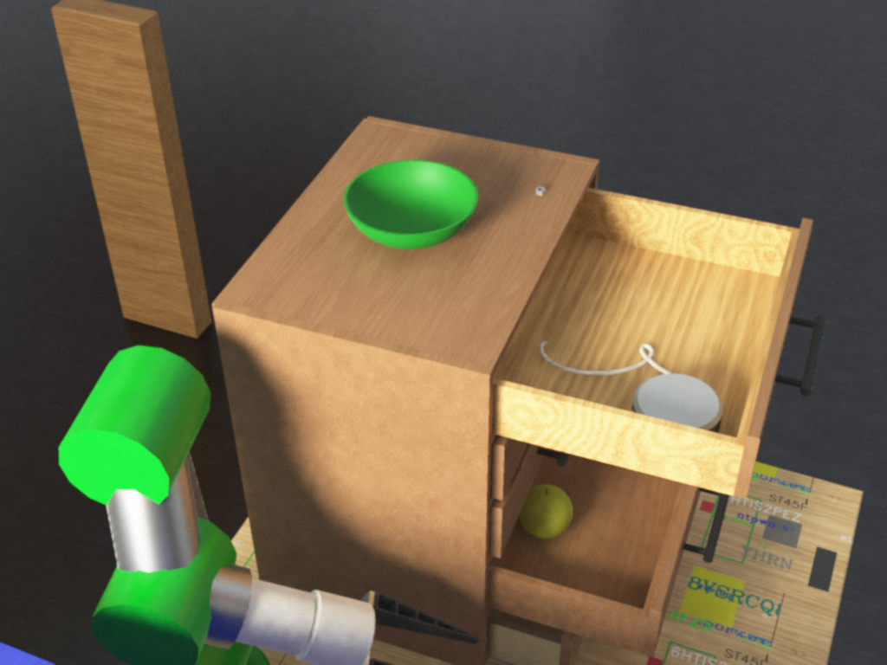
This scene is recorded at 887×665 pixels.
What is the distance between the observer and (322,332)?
45.22 inches

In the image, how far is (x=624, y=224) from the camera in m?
1.385

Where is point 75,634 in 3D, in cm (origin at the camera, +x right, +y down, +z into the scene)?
(-69.9, 57.4, 229.2)

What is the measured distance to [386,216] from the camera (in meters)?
1.286

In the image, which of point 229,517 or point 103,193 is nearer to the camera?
point 229,517

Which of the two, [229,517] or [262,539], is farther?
[229,517]

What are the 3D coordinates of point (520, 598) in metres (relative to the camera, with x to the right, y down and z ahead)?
(0.084, 0.292, 1.323)

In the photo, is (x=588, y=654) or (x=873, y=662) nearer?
(x=588, y=654)

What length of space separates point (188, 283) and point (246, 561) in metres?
1.403

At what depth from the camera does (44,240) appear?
10.689 feet

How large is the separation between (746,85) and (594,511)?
2.730 metres

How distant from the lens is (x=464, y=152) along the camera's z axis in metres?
1.389

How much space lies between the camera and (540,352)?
125.4 cm

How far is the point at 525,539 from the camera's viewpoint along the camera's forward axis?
142.4cm

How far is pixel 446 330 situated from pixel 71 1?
5.520 ft

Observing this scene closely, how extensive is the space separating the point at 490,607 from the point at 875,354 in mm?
1830

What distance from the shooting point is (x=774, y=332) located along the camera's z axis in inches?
45.81
